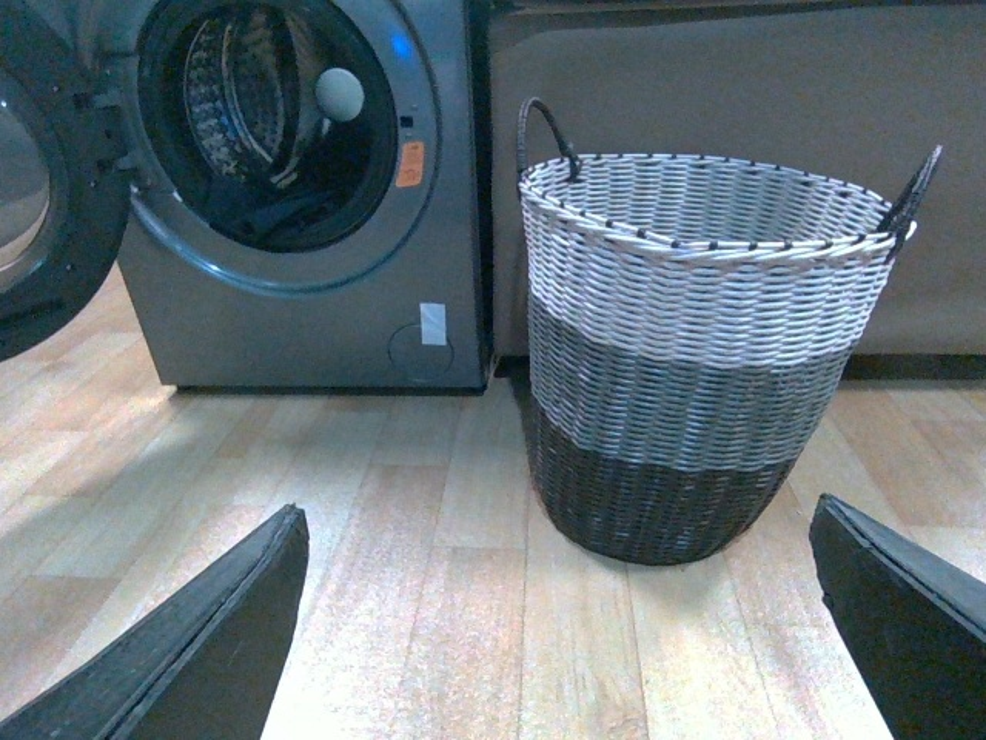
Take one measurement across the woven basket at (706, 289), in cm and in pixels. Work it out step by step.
True size ≈ 53.4 cm
Edges: (677, 561), (727, 158)
Size in pixels = √((727 - 677)² + (561 - 158)²) = 406 px
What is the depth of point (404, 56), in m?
0.796
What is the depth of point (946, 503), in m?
0.838
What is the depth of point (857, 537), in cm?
8.9
